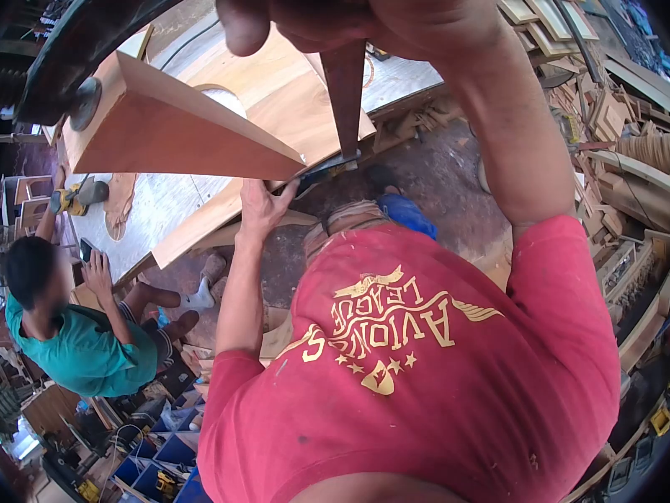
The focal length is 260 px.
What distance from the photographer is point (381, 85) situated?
16.72 inches

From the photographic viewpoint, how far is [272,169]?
1.021ft

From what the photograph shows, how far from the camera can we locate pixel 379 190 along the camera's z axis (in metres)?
1.247

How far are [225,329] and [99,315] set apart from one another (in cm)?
60.5

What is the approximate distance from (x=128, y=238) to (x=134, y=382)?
67.1cm

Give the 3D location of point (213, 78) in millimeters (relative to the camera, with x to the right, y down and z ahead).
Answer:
(-250, -359, 404)

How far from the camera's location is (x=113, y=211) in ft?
1.693

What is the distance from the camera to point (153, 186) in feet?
1.657

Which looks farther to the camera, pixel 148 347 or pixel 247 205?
pixel 148 347

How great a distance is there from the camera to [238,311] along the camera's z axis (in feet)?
1.311

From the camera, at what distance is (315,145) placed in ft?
1.461

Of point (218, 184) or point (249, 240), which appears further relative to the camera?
point (218, 184)

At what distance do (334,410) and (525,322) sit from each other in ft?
0.546

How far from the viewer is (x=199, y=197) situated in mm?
499

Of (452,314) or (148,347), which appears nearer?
(452,314)

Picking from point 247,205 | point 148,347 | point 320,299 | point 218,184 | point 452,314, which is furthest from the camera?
point 148,347

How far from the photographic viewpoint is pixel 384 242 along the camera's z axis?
15.47 inches

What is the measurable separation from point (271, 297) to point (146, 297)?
2.376 ft

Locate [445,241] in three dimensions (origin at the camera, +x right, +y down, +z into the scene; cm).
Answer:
(59.3, -5.2, 129.4)

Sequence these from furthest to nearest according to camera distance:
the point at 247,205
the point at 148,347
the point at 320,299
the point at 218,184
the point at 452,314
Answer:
the point at 148,347 → the point at 218,184 → the point at 247,205 → the point at 320,299 → the point at 452,314

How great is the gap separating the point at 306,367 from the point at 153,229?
1.775 feet

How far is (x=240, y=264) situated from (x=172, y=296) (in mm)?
1062

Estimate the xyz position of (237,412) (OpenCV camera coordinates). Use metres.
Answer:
(-0.096, 0.162, 0.209)
